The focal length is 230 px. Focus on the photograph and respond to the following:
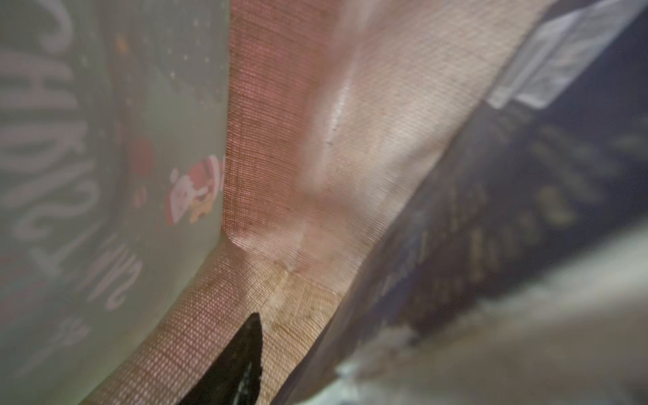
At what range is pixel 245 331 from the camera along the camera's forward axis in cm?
8.2

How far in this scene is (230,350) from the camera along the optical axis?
2.88 inches

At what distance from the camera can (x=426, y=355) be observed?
2.48 inches

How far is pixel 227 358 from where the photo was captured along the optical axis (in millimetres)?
70

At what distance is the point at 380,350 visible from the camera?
10.4 centimetres

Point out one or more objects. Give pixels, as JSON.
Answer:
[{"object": "navy book", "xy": [508, 216]}]

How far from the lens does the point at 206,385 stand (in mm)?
61

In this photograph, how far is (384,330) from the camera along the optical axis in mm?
109

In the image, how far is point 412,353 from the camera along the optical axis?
0.231ft

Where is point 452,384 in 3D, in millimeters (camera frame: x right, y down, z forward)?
(33, 43, 56)
